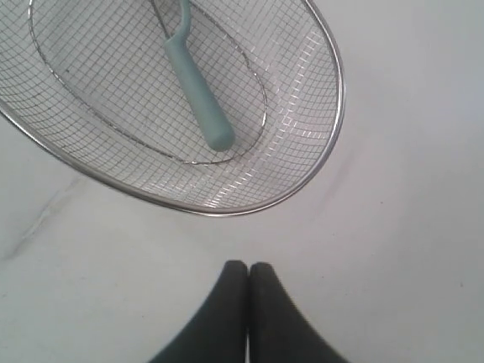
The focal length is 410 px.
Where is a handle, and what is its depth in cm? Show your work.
Pixel: (217, 129)
Opposite edges: (171, 38), (227, 150)
Size in pixels = √((227 - 171)² + (150 - 38)²) = 125 px
Real size ≈ 10.0 cm
Depth = focal length · real size / size in pixels = 410 · 10.0 / 125 = 32.8 cm
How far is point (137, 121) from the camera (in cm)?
34.3
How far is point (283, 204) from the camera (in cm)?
36.7
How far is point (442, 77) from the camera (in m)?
0.414
